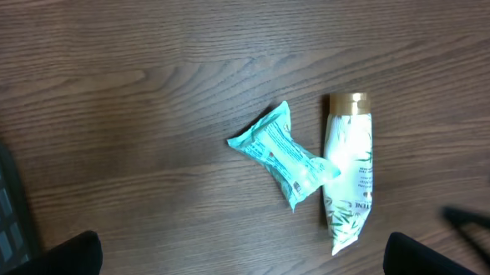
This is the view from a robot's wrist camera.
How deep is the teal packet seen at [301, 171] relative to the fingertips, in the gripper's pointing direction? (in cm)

Depth-wise, along the approach, the teal packet seen at [301, 171] lies in front of the fingers by 21.5 centimetres.

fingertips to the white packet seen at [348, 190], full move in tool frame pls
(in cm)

The fingertips will meet the white packet seen at [348, 190] after a gripper-frame move of 13.9 centimetres right, 12.4 centimetres down and 21.6 centimetres forward.

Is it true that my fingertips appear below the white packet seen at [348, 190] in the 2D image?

Yes.

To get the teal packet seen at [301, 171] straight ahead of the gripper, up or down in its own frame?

To aim directly at the teal packet seen at [301, 171], the end effector must shift, in its own frame, down.

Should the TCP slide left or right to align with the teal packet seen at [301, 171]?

With the gripper as reference, the teal packet seen at [301, 171] sits to the right.

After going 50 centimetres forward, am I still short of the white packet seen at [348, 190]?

no

